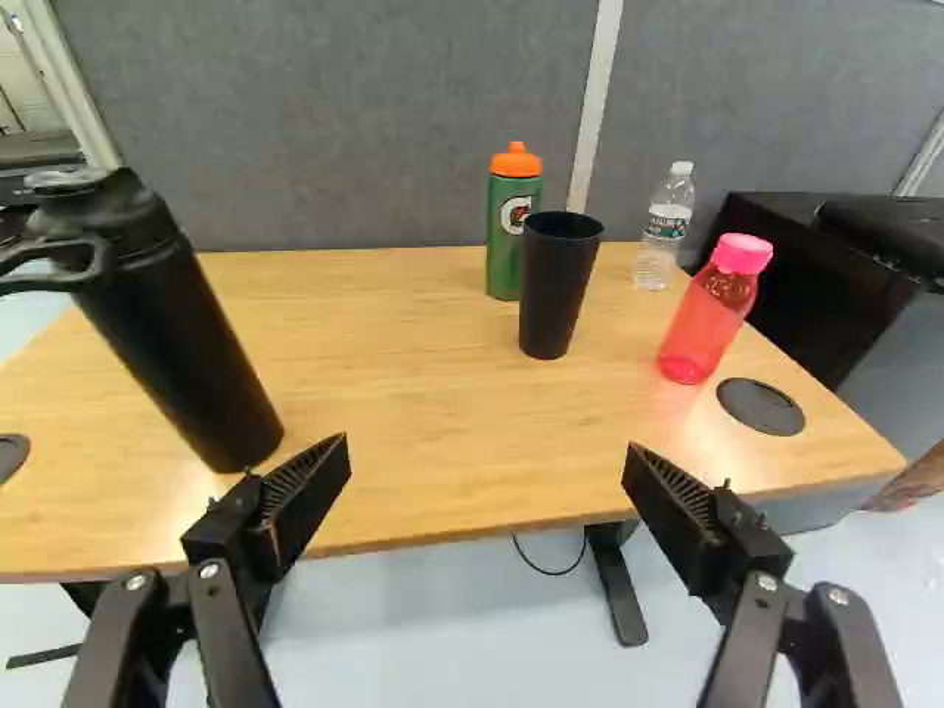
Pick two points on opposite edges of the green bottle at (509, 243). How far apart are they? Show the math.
Actual size ≈ 22.1 cm
Edge pixels: (505, 299), (518, 142)
Size in pixels = √((518 - 505)² + (299 - 142)²) = 158 px
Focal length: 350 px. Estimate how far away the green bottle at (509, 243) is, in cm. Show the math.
Distance = focal length × actual size / size in pixels = 350 × 22.1 / 158 = 49.0 cm
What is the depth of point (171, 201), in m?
0.66
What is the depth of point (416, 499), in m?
0.32
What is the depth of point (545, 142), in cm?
68.0
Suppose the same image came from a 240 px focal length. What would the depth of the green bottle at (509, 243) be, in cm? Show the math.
Distance = focal length × actual size / size in pixels = 240 × 22.1 / 158 = 33.6 cm
